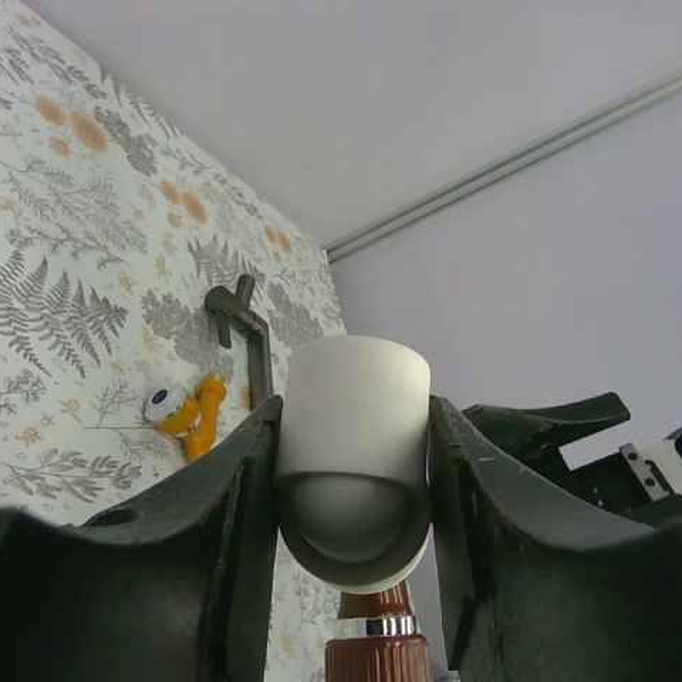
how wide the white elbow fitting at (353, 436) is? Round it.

Approx. 3 cm

